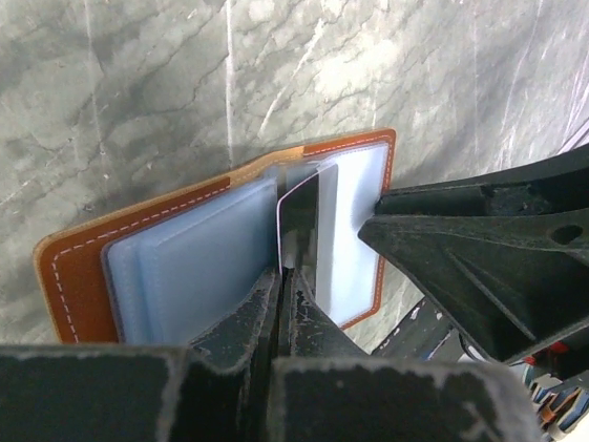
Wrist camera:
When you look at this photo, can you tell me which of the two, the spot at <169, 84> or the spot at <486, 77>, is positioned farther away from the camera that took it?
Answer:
The spot at <486, 77>
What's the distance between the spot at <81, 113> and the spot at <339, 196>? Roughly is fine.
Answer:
About 0.10 meters
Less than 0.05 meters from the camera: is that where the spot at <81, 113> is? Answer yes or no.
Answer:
No
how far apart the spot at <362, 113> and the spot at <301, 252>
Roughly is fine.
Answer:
About 0.07 meters
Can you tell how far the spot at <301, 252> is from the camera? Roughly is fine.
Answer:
About 0.16 meters
